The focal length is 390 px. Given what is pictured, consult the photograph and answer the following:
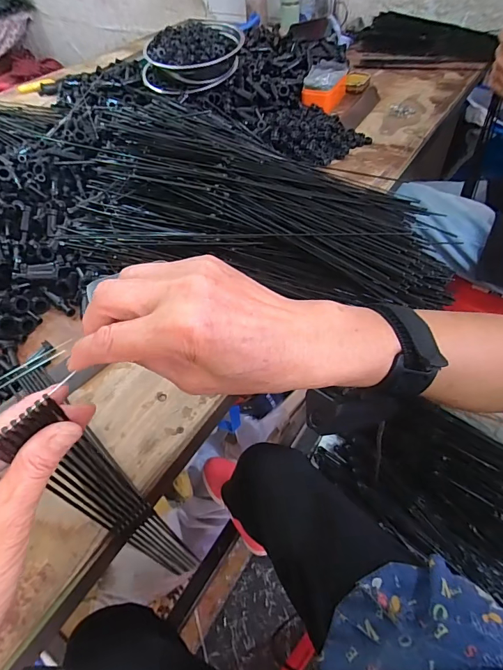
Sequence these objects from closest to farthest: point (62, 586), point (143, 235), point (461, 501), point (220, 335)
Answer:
point (220, 335)
point (62, 586)
point (143, 235)
point (461, 501)

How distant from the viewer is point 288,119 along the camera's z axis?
0.84 meters

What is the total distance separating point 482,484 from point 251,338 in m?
1.07

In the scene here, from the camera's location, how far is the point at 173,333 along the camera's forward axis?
184 millimetres

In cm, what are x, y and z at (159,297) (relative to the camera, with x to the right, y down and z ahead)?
(-4.6, -1.9, 19.4)

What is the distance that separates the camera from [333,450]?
1.17 m

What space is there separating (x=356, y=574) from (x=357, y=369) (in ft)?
1.15

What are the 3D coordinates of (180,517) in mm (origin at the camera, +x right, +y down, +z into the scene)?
(-179, 461, 981)

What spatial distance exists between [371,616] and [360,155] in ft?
2.60

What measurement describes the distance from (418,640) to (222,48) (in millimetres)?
1080

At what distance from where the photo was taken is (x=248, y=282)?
0.22 metres

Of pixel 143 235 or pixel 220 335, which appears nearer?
pixel 220 335

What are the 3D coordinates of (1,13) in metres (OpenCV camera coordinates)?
(-1.282, -1.645, 1.986)

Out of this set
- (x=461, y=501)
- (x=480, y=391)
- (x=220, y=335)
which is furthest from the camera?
(x=461, y=501)

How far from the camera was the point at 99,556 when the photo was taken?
1.190ft

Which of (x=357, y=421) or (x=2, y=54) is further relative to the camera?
(x=2, y=54)

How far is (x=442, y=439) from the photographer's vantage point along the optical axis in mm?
1094

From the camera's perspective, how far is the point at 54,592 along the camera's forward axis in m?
0.34

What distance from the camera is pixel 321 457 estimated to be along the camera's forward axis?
114.0cm

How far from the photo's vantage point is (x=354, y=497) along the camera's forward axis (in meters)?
1.03

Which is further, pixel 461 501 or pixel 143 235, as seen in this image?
pixel 461 501

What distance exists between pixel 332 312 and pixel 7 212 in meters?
0.64

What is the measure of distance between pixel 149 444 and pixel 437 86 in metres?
1.16
